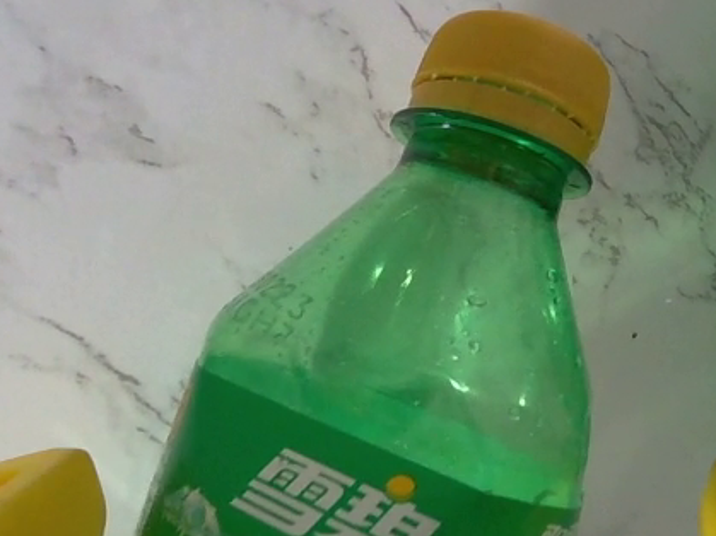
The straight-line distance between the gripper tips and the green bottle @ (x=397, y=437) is 21 millimeters.
